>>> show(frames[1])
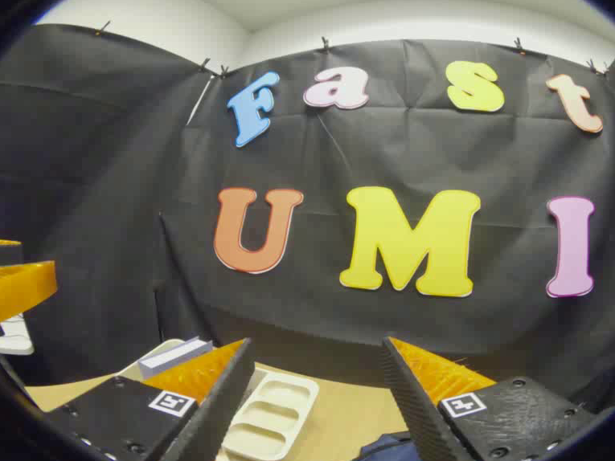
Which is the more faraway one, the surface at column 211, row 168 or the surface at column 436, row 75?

The surface at column 211, row 168.

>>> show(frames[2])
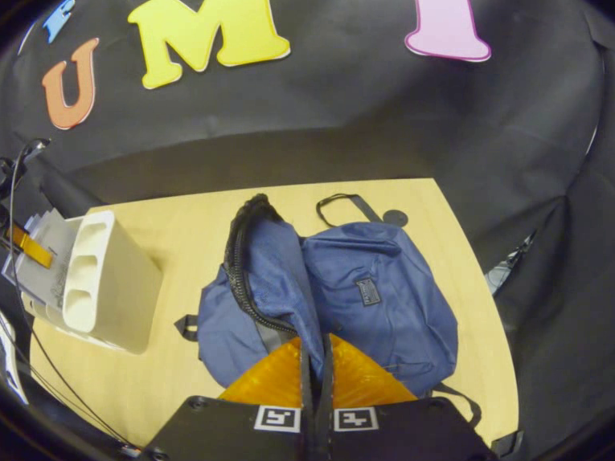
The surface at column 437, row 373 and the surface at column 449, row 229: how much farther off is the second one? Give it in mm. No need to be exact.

259 mm.

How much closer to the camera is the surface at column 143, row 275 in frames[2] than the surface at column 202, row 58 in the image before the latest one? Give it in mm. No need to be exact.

608 mm.

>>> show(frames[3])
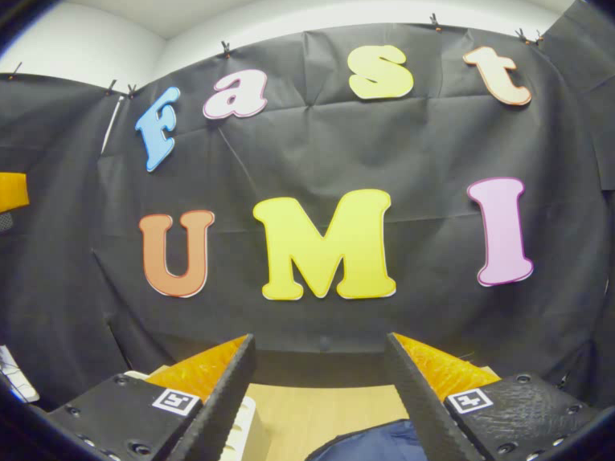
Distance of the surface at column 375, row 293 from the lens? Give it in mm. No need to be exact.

655 mm.

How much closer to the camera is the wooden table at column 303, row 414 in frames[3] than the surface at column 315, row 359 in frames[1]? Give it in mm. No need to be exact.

164 mm.

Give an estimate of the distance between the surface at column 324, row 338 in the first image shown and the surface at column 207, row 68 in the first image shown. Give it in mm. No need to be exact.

1485 mm.

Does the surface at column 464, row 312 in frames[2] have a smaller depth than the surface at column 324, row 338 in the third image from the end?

Yes.

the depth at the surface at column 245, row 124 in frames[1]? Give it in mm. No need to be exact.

1063 mm.

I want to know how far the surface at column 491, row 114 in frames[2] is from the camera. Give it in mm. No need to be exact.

456 mm.

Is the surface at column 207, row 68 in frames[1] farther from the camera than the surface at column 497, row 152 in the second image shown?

Yes.

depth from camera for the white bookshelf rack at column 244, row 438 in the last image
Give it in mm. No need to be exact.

300 mm.

